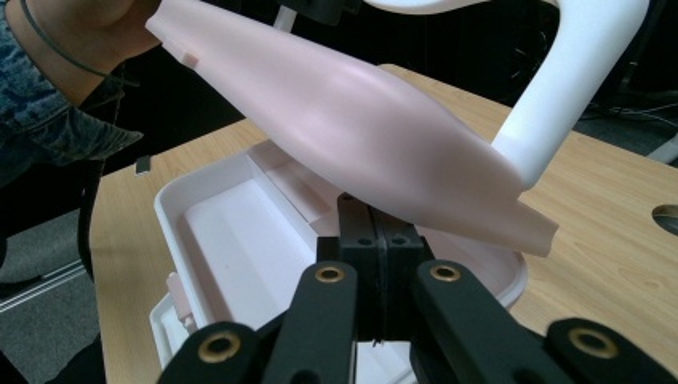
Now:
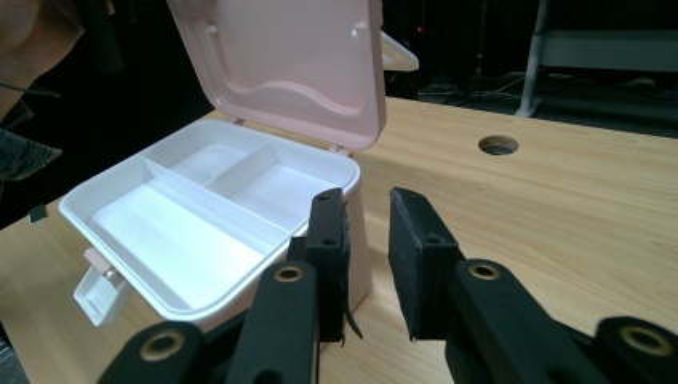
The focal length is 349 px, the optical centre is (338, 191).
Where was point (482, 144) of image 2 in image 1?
[655, 212]
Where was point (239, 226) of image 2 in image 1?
hidden
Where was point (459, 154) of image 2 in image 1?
[622, 221]
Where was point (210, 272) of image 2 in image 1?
hidden
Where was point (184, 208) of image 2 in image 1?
[281, 234]
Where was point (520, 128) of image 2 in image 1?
out of view
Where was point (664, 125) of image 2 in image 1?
out of view
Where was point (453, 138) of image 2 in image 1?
[613, 194]
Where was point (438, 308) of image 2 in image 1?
on the gripper
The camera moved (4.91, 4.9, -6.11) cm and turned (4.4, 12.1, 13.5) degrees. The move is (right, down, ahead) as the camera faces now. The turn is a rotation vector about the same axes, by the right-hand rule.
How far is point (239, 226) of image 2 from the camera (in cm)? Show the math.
Match in image 1: hidden, so can't triangulate
Depth by eye ~ 25.7 cm
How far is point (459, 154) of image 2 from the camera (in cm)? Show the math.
Match in image 1: (622, 221)
Lens distortion: small
With the camera's turn undone = (622, 221) rotated by (-4.4, -12.1, -13.5) degrees = (519, 191)
Shift in x = 519 - 459 = 60 px
Pixels from centre = 519 - 338 = 181 px
Depth = (focal length * move right - pixels from centre * move ahead) / shift = (349 * 4.91 - 181 * (-6.11)) / 60 = (1713.59 - (-1105.91)) / 60 = 2819.5 / 60 = 47.0 cm
